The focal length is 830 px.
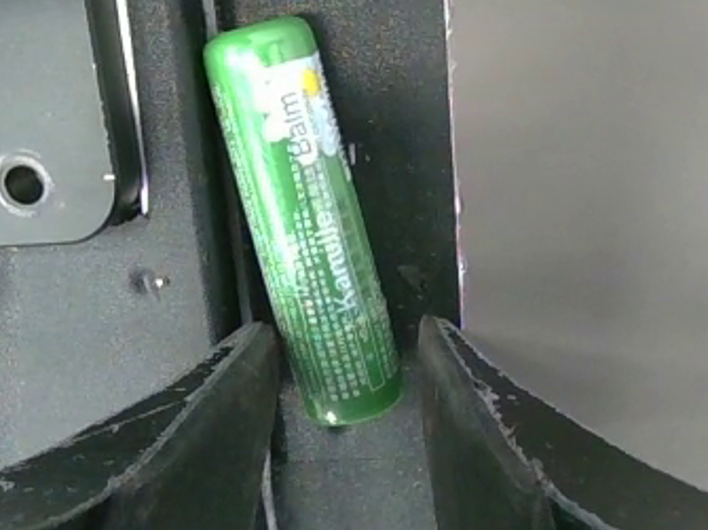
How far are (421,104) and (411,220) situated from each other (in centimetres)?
2.1

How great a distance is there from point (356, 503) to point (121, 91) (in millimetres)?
77

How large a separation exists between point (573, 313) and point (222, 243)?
0.06 metres

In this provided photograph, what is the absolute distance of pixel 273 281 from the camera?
0.14 metres

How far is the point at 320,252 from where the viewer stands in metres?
0.13

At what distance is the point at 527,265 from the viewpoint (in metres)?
0.13

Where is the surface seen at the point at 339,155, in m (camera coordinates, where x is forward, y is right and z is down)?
(0.133, -0.002, -0.018)

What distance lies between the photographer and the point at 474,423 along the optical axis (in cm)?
9.8

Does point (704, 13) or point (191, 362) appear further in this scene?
point (191, 362)

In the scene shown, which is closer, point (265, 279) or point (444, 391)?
point (444, 391)

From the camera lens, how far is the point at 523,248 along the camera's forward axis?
0.13m

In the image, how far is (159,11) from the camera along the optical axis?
12.3 cm

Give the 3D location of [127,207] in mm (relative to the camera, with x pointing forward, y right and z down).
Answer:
(129, -35, -9)

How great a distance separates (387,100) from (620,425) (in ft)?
0.22

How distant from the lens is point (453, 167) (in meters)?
0.13

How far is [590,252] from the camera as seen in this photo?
129 mm

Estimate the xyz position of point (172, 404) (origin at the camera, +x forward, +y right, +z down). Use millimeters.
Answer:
(99, -21, 16)

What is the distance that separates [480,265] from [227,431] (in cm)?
5.5

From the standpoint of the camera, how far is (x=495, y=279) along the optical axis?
0.13 meters

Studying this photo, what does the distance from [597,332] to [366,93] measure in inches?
2.15
